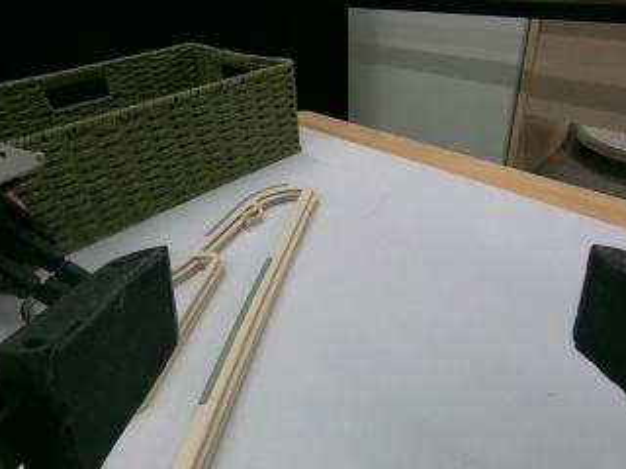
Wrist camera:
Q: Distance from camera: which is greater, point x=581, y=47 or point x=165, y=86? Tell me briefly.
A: Looks like point x=581, y=47.
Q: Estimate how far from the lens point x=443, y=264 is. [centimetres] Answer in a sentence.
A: I'd say 37 cm.
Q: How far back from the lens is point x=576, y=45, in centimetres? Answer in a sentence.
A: Its depth is about 121 cm.
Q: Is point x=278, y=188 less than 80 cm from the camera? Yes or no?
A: Yes
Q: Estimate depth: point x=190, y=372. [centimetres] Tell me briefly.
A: Looks like 30 cm.
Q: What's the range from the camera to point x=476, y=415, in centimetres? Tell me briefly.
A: Depth: 25 cm.
